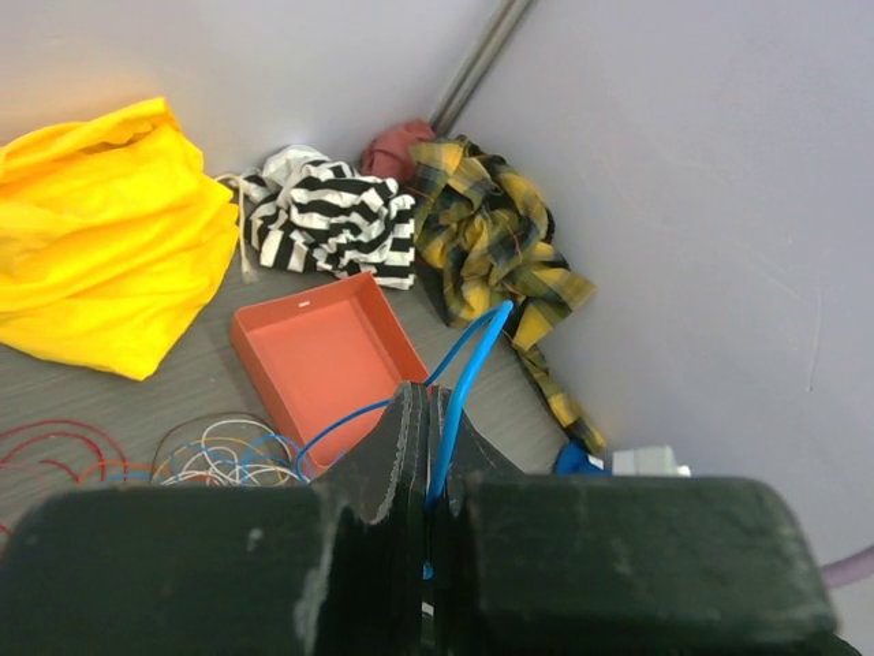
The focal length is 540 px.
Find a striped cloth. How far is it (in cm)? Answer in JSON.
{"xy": [320, 217], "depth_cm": 67.5}
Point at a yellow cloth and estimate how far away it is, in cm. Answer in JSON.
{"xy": [119, 233], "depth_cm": 53.5}
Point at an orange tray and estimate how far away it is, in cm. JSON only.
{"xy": [325, 351], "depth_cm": 67.9}
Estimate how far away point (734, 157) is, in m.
0.58
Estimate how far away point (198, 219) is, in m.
0.59
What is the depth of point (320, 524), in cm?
3.2
